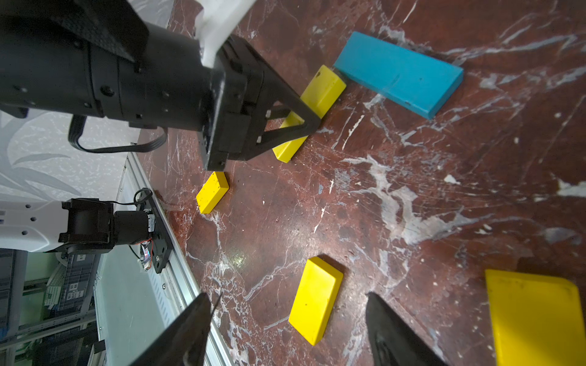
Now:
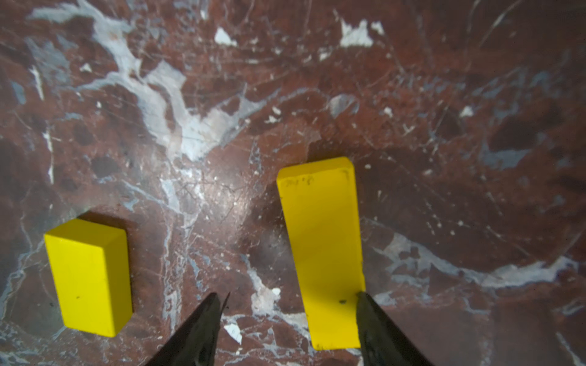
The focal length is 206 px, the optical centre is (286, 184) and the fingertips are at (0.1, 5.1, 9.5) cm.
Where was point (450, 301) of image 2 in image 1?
out of view
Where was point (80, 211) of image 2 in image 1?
[320, 252]
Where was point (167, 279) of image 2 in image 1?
[358, 322]
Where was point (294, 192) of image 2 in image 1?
[505, 289]
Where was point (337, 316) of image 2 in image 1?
out of view
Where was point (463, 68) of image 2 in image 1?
out of view
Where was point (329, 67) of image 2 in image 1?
[545, 207]
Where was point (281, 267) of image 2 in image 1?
[472, 360]
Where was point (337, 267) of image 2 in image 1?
out of view
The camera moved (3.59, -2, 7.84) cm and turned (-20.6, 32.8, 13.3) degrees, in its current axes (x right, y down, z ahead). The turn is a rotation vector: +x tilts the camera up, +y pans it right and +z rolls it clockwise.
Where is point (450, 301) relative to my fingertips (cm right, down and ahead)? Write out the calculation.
Same point in image 1: out of view, so can't triangulate
Estimated depth ≈ 11.1 cm
Right of the camera ≈ 8.9 cm
Down from the camera ≈ 5.9 cm
From the fingertips = (right, down, depth) − fingertips = (8.9, 5.9, 11.1) − (0.1, 5.1, 9.5) = (8.8, 0.8, 1.6) cm
Would the fingertips close on that exact spot? no
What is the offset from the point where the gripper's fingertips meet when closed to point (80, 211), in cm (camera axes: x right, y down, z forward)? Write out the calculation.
Same point in image 1: (320, 252)
Lens distortion: small
With the camera's turn undone = (320, 252) rotated by (20.6, -32.8, -13.3) degrees = (204, 181)
Parallax in x = 204 − 80 = 124 px
Pixels from centre = 204 − 286 = -82 px
Depth = (focal length × move right − pixels from centre × move ahead) / parallax = (206 × 3.59 − (-82) × 7.84) / 124 = (739.54 − (-642.88)) / 124 = 1382.42 / 124 = 11.1 cm
Right of the camera = (x − centre x) × depth / focal length = (80 − 286) × 11.1 / 206 = -11.1 cm
Down from the camera = (y − centre y) × depth / focal length = (211 − 184) × 11.1 / 206 = 1.5 cm
From the fingertips = (right, down, depth) − fingertips = (-11.1, 1.5, 11.1) − (0.1, 5.1, 9.5) = (-11.2, -3.6, 1.6) cm
Would the fingertips close on that exact spot? no
